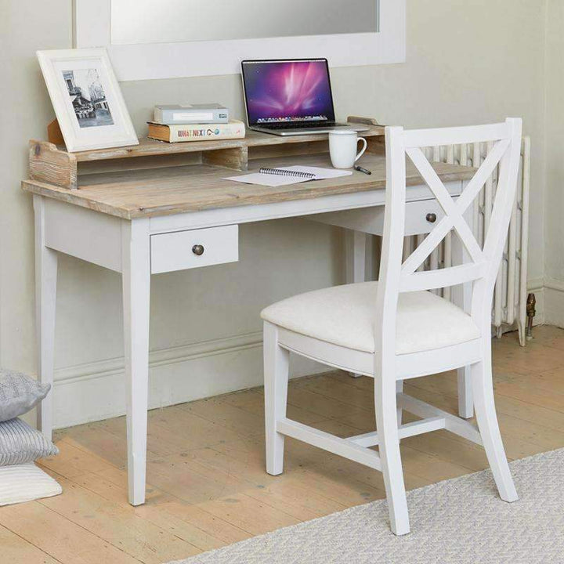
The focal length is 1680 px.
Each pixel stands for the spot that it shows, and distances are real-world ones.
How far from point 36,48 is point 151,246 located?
806 millimetres

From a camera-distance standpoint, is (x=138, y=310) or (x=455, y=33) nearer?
(x=138, y=310)

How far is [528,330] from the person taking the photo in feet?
19.6

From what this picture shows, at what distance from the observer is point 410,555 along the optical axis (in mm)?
3433

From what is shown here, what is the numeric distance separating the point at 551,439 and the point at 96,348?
4.11 feet

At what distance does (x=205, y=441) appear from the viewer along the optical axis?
445 centimetres

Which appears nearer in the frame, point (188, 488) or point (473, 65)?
point (188, 488)

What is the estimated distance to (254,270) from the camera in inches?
199

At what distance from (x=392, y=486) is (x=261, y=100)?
153 cm

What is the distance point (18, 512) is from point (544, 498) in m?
1.19

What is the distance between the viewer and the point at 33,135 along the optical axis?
13.9ft

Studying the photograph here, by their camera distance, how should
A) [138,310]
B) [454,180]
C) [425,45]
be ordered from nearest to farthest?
1. [138,310]
2. [454,180]
3. [425,45]

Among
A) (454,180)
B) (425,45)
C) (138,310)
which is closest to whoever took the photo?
(138,310)

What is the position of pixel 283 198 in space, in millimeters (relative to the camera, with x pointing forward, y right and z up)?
(3884, 3, 192)

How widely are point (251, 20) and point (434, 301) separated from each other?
1231mm

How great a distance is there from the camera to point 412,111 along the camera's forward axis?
17.7 ft

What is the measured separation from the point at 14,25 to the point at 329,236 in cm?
149

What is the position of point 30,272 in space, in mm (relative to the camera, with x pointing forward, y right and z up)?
(4357, -650, 25)

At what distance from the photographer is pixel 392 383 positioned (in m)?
3.52

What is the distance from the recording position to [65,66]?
160 inches

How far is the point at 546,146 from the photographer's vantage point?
6016 mm

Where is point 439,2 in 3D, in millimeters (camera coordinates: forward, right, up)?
(5352, 502, 888)

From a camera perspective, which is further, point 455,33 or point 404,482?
point 455,33
